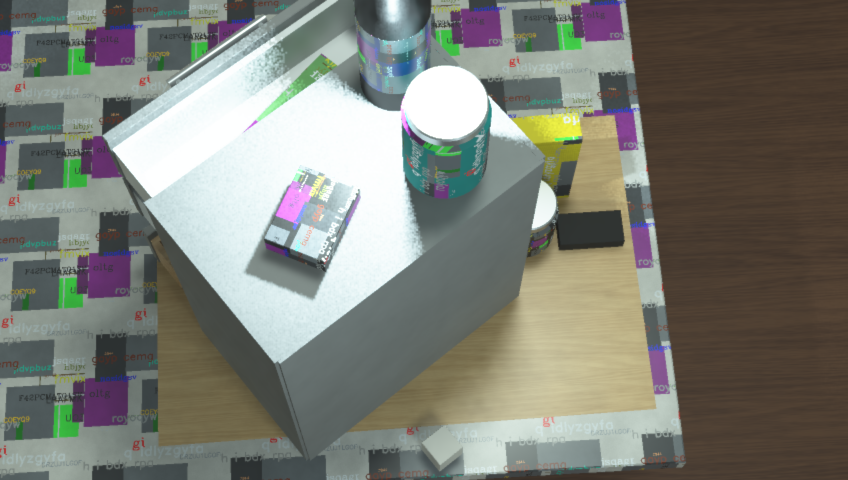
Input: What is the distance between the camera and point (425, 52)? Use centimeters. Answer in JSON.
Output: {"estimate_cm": 143}
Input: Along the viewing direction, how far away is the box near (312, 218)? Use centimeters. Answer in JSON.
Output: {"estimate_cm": 144}
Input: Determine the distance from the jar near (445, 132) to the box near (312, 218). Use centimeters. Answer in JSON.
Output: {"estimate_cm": 18}
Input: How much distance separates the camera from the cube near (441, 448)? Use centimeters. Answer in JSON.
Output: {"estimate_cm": 177}
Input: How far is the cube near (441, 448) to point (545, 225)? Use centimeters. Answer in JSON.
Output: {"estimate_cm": 32}
